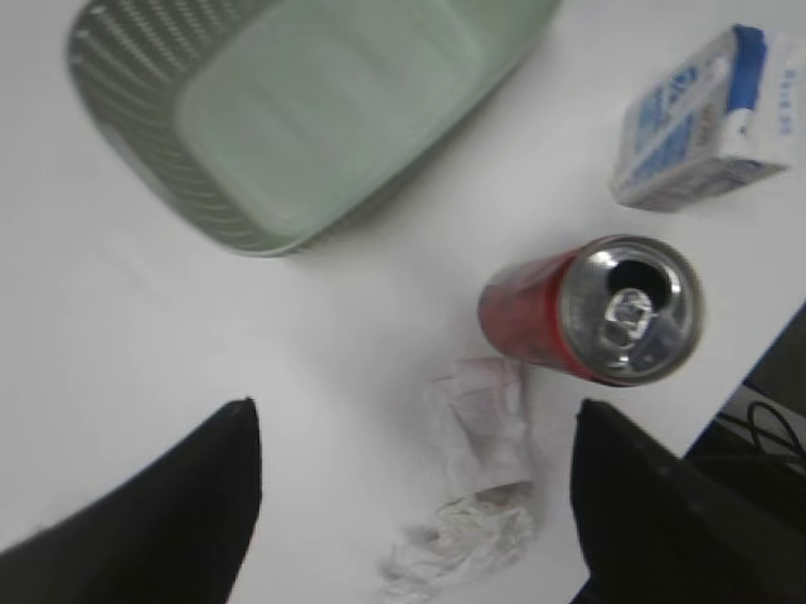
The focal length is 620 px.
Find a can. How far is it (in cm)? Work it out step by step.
Position in the image: (606, 311)
Edges: (572, 251), (617, 386)
Size in pixels = sqrt((617 - 572)**2 + (386 - 251)**2) = 142 px
Actual size ~ 5.0 cm
Depth = focal length * actual size / size in pixels = 620 * 5.0 / 142 = 21.8 cm
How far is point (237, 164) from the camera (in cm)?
36.3
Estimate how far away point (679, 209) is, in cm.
36.3
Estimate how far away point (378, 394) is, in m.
0.358
